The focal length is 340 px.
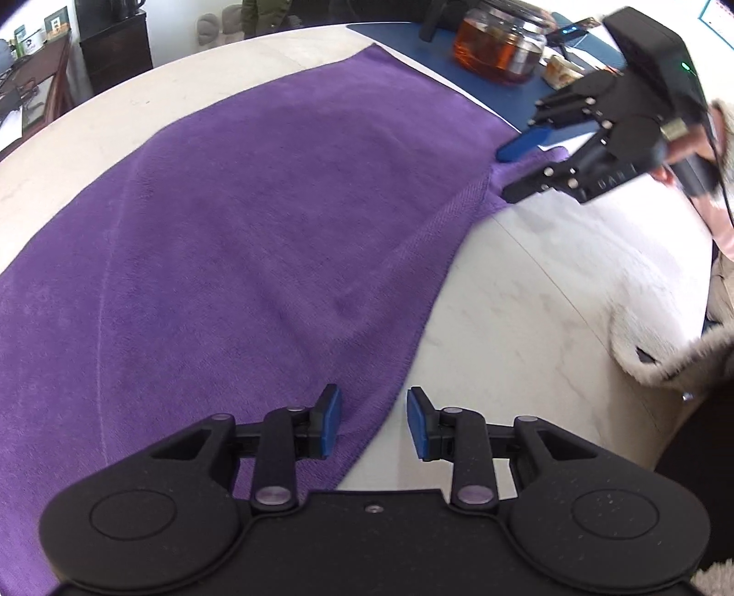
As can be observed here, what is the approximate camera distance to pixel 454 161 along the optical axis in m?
0.27

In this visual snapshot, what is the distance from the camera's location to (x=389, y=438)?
162 millimetres

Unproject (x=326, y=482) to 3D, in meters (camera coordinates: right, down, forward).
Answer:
(-0.022, 0.077, 0.141)

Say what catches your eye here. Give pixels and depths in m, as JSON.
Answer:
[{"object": "purple towel", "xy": [257, 256], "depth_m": 0.190}, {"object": "pale table", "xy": [550, 293], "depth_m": 0.222}]

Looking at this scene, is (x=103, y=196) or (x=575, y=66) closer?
(x=103, y=196)

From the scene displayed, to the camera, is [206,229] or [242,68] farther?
[242,68]

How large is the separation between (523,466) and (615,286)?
24.7 cm

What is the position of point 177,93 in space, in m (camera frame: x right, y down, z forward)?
(-0.213, -0.237, 0.266)

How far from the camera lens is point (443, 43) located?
0.43 m

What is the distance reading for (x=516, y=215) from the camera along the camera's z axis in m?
0.25

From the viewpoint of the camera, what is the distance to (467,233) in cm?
22.8

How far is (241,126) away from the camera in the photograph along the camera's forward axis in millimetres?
247

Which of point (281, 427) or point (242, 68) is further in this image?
point (242, 68)

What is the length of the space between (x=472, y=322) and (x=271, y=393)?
0.12 metres

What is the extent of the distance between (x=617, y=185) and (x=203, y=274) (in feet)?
0.88

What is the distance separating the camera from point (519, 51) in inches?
12.99

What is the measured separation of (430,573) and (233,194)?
23.6 cm

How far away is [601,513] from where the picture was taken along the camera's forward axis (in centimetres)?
4.6
